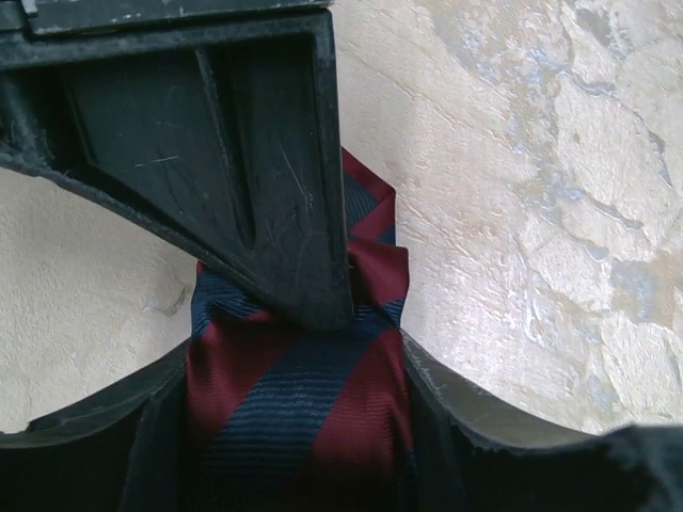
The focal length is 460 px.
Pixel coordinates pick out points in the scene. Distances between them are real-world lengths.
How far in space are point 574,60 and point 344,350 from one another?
0.592ft

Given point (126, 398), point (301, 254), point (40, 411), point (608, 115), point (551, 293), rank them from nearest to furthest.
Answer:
point (126, 398) < point (301, 254) < point (40, 411) < point (551, 293) < point (608, 115)

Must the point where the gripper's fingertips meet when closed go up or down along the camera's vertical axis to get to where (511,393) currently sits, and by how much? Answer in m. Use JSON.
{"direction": "down", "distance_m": 0.022}

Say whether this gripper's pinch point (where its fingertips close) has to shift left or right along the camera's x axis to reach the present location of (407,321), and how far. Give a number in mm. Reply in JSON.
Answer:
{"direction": "right", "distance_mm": 35}

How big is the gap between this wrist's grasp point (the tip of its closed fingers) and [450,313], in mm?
54

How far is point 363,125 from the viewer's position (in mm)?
186

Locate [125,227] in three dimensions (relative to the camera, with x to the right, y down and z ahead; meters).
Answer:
(-0.077, -0.010, 0.161)

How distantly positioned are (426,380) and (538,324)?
9.1cm

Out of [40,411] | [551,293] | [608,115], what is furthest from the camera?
[608,115]

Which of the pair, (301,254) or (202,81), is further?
(301,254)

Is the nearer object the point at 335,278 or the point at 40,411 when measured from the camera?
the point at 335,278

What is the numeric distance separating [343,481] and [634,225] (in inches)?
6.24

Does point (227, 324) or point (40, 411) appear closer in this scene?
point (227, 324)

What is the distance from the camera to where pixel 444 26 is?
0.678ft

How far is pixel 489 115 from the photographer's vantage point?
194mm

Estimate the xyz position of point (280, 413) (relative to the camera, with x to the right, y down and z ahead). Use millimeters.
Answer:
(-13, 34, 98)

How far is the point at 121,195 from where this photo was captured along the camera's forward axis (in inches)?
3.92

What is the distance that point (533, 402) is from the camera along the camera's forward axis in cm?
15.9

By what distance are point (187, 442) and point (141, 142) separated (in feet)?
0.218

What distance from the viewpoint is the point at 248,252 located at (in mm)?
112

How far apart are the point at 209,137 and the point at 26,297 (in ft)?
0.337

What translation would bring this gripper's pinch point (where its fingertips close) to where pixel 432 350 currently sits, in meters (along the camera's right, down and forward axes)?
(0.043, 0.008, 0.013)

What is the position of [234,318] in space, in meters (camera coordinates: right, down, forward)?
(-0.028, 0.017, 0.121)

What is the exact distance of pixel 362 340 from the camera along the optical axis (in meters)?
0.118

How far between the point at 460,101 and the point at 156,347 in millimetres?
153

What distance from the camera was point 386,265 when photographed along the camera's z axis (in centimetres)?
12.8

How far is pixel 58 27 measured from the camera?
7.3cm
